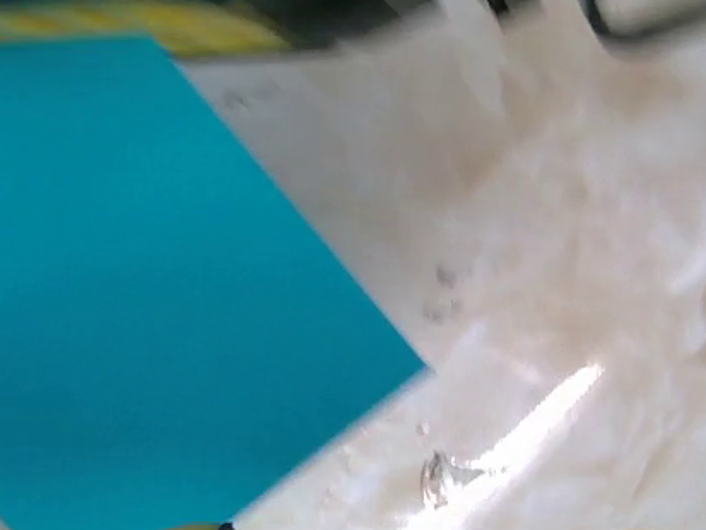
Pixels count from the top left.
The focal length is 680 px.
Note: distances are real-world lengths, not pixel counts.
Q: Straight-line distance, pixel (255,221) to pixel (305,262)? Tell me briefly.
A: I'd say 11 mm.
Q: Distance of pixel (588,200) from camera < 80 mm?
A: no
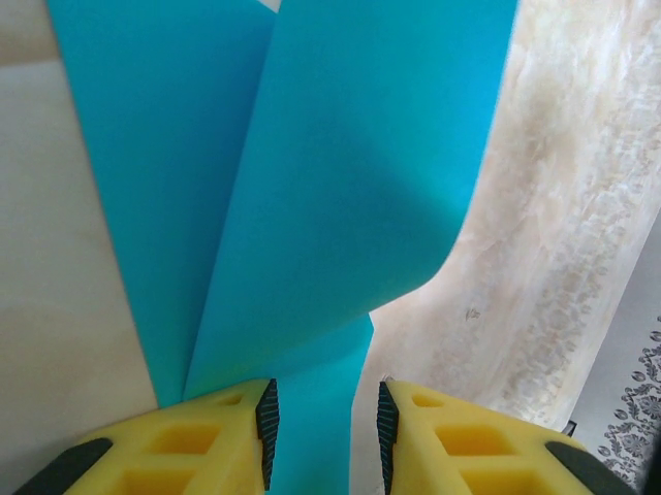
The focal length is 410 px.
Q: Straight-line distance, pixel (599,357) to pixel (100,337)? Tell me briefly.
A: I'd say 670 mm.
Q: Distance of pixel (270,396) from camera < 100 mm?
A: yes
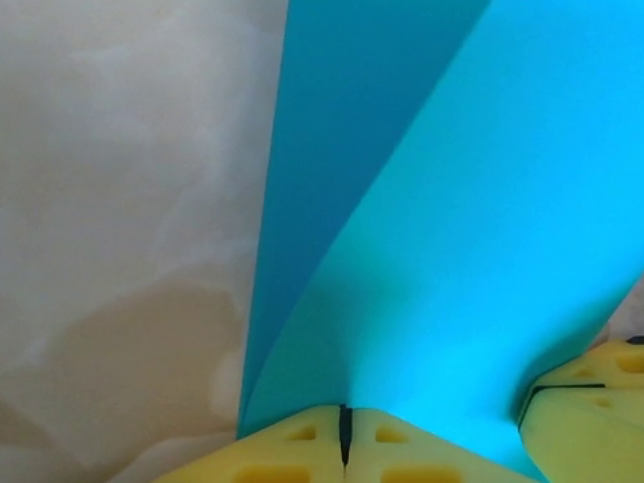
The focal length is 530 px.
Q: Straight-line distance, pixel (560,208) to pixel (220,126)? Tell me briefly.
A: I'd say 71 mm.
Q: Distance of pixel (636,374) from camera < 50 mm?
A: no
